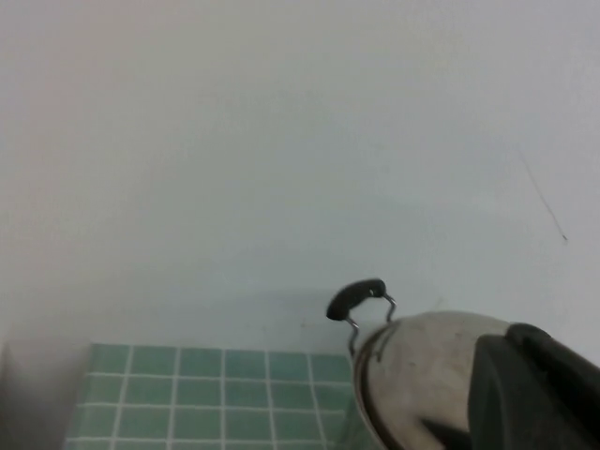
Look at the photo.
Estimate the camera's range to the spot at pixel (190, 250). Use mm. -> 563 millimetres
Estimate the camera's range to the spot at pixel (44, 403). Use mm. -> 630 millimetres
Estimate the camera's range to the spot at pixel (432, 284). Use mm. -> 642 millimetres
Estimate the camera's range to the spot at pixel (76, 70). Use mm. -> 461 millimetres
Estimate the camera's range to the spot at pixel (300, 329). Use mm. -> 639 millimetres
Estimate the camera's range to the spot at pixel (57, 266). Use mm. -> 547 millimetres
